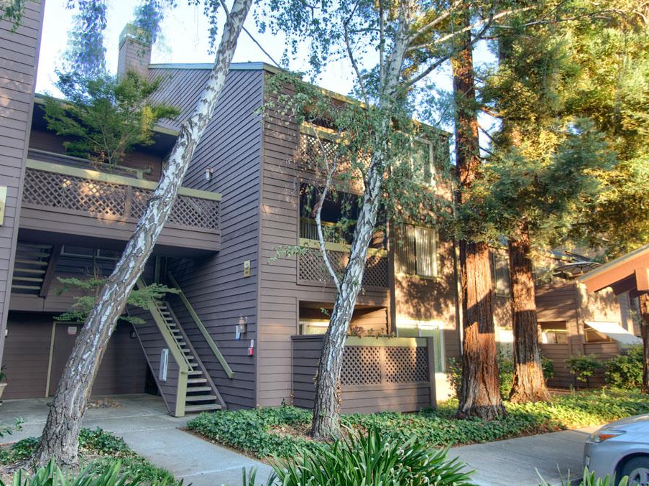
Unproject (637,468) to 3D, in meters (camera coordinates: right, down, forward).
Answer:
(3.40, 2.46, 5.87)

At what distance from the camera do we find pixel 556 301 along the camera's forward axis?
19152mm

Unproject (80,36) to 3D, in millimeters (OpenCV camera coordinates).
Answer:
(-3667, -3115, 7935)

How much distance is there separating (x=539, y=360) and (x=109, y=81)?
12511mm

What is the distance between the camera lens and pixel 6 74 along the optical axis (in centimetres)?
886

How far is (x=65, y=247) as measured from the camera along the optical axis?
45.5 ft

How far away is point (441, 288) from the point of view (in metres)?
15.2

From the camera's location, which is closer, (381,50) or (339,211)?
(381,50)

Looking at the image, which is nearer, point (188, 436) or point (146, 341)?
point (188, 436)

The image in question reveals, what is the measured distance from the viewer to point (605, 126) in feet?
40.2

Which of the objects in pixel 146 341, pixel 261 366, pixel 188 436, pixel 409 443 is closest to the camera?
pixel 409 443

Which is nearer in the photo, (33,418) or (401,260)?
(33,418)

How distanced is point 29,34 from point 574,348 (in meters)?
17.3

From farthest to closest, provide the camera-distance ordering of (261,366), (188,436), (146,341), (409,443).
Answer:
1. (146,341)
2. (261,366)
3. (188,436)
4. (409,443)

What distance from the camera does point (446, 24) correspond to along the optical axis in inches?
502

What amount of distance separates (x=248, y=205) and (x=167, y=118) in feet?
15.9

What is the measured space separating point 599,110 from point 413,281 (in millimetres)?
5986

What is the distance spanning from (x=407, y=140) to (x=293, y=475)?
702 centimetres

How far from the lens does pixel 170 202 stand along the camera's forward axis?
645 centimetres

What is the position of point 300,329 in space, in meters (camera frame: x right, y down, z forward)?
(-0.59, 2.10, 12.87)

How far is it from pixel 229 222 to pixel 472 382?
21.2 feet

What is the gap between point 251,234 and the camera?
458 inches

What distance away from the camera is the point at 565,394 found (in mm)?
14876
